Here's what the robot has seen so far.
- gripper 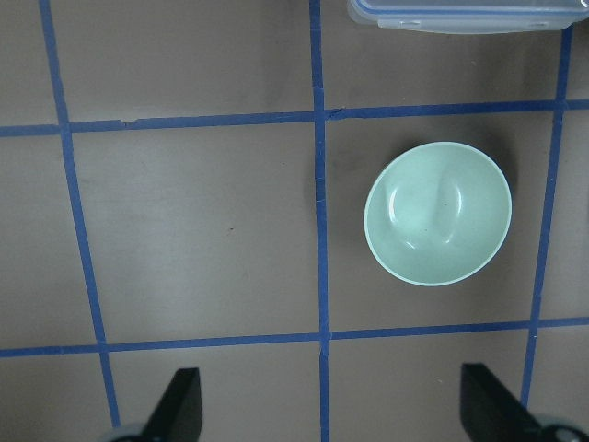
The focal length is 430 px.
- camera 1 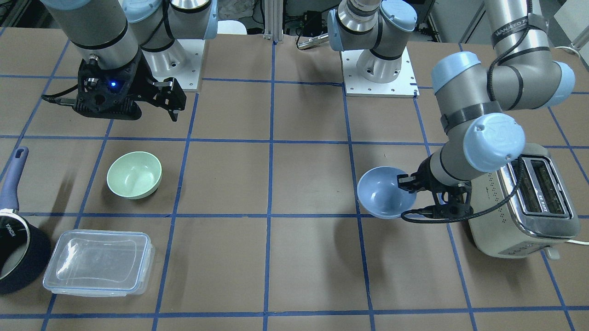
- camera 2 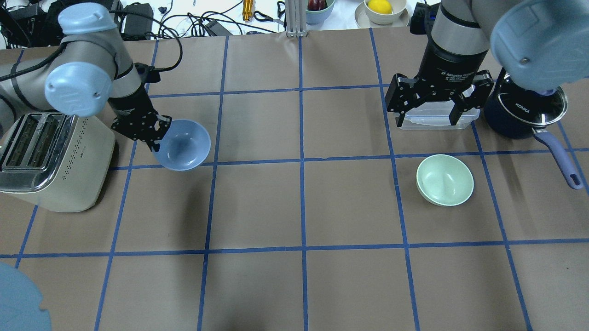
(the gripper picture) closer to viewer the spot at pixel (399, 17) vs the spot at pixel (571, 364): spot at pixel (399, 17)
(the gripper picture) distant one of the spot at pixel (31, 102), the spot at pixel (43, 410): spot at pixel (43, 410)
